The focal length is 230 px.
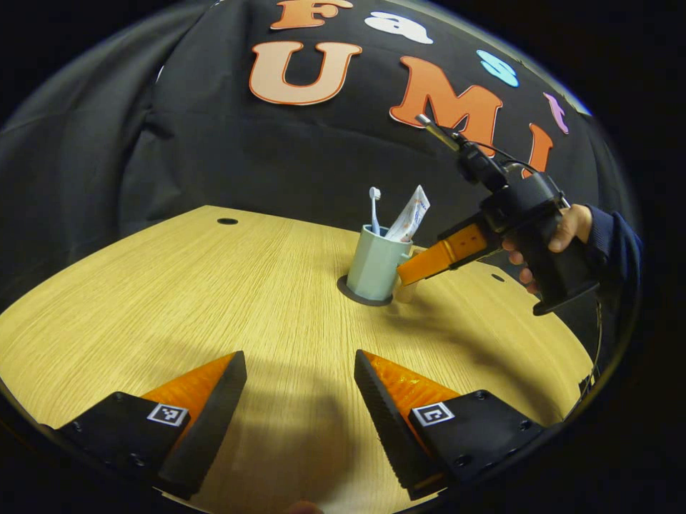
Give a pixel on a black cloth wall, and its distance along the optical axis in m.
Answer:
(243, 157), 0.561 m

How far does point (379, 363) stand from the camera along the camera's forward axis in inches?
5.13

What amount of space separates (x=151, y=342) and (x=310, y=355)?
0.165 metres

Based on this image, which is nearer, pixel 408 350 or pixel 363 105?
pixel 408 350

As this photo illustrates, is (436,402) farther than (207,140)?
No

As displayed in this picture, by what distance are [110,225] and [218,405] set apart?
70.0 cm

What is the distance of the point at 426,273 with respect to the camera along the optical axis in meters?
0.266

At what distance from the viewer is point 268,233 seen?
521 mm

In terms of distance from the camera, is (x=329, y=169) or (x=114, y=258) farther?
(x=329, y=169)

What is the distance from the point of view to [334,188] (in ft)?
2.077

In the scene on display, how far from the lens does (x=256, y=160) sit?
570mm

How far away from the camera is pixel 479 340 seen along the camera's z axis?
303 millimetres

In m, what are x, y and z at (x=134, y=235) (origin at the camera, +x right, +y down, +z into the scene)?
(-0.428, -0.057, 0.329)

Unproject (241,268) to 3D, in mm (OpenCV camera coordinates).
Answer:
(-160, 20, 338)

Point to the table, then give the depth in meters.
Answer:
(143, 300), 0.194 meters

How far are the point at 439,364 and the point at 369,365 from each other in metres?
0.169

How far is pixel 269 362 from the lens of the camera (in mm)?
186

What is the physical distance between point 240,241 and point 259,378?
34.4 centimetres

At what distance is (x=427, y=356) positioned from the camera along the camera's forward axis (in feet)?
0.813
